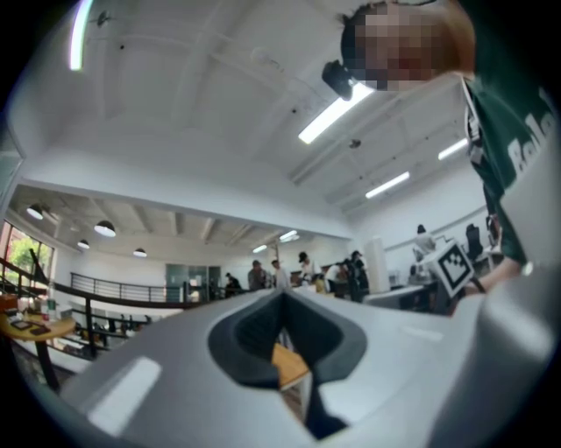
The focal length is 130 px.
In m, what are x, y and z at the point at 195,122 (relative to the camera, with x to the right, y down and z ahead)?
(-1.664, -1.962, 1.888)

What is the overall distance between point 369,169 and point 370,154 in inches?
22.22

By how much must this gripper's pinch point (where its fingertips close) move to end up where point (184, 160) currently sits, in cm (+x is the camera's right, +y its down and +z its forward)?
(-161.9, -110.7, 166.7)

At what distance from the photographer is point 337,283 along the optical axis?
4323mm

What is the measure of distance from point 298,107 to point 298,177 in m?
1.625

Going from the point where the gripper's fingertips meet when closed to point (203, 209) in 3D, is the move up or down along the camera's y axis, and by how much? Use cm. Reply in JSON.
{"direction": "up", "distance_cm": 25.9}

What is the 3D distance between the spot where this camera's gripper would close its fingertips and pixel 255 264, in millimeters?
3336

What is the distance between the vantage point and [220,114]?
6.202 feet

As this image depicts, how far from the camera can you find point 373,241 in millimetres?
196

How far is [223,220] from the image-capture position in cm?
204.4

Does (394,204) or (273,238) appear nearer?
(394,204)

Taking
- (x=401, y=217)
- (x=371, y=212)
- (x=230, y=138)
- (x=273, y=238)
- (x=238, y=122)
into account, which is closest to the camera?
(x=238, y=122)

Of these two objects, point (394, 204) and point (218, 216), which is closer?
point (218, 216)

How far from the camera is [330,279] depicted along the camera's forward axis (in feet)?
14.391

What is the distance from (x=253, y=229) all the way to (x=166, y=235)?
4819mm

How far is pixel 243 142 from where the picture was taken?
249.8 centimetres

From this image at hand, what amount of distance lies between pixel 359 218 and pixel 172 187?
556.1 centimetres

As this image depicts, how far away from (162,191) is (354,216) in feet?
18.577

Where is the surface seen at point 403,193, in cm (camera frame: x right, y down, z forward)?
(431.2, -106.9, 364.2)

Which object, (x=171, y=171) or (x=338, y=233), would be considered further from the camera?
(x=338, y=233)

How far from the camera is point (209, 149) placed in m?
2.140

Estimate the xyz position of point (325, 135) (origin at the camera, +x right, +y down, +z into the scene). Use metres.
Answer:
(0.931, -1.892, 2.426)

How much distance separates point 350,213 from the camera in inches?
195.79

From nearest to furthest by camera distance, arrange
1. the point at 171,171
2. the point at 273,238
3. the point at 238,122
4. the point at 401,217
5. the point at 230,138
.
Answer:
the point at 171,171 → the point at 238,122 → the point at 230,138 → the point at 401,217 → the point at 273,238

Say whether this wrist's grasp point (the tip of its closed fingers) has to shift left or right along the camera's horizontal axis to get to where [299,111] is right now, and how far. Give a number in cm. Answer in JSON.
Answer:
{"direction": "right", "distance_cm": 31.2}

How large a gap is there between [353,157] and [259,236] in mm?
5413

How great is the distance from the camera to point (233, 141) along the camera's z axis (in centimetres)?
245.5
